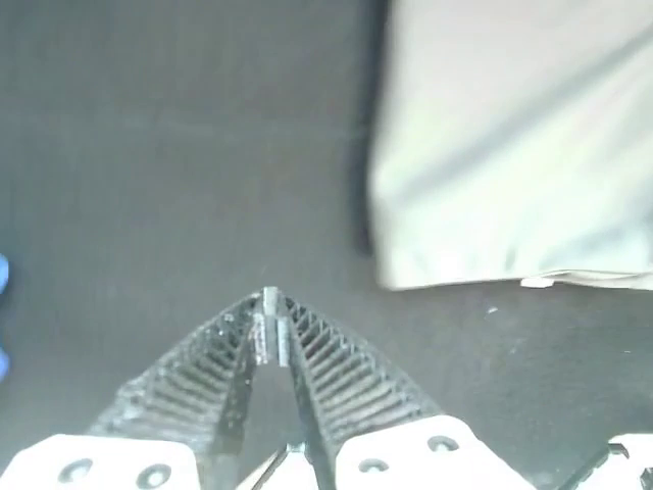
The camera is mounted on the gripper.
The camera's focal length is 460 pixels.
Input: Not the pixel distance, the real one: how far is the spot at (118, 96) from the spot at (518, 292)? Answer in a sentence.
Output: The spot at (118, 96) and the spot at (518, 292) sit about 9.3 in from each other.
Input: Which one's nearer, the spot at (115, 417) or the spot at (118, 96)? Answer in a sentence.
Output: Of the spot at (118, 96) and the spot at (115, 417), the one nearer the lens is the spot at (115, 417).
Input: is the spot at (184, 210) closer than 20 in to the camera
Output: yes
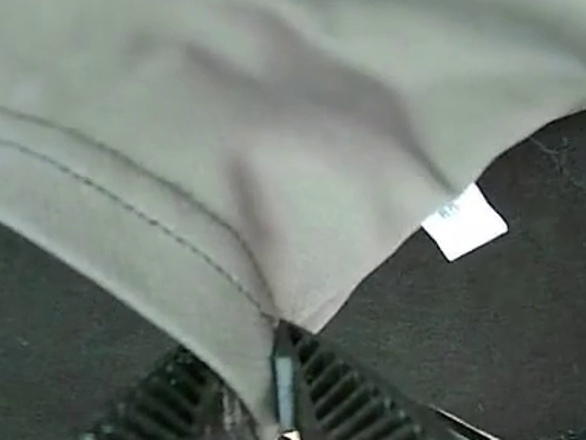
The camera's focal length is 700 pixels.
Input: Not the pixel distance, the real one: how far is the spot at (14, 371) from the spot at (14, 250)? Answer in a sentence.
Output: The spot at (14, 371) and the spot at (14, 250) sit about 2.2 in from each other.
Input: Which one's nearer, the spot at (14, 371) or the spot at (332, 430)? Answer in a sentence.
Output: Of the spot at (332, 430) and the spot at (14, 371), the one nearer the lens is the spot at (332, 430).
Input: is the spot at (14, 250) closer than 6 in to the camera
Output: no
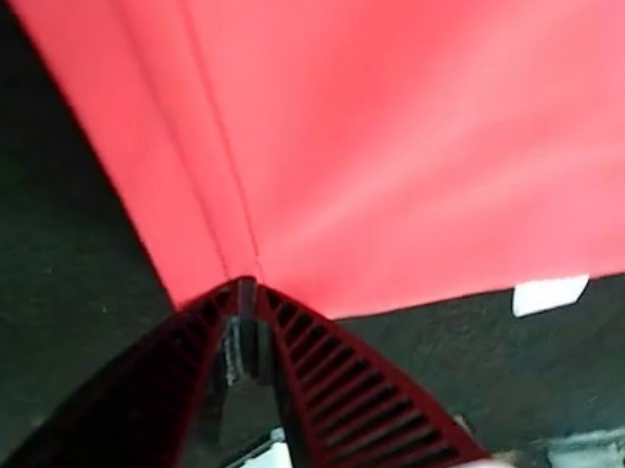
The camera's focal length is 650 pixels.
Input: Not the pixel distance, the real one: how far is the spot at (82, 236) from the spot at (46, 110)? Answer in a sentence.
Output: The spot at (82, 236) and the spot at (46, 110) sit about 1.2 in from each other.
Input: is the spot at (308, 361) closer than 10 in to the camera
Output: yes
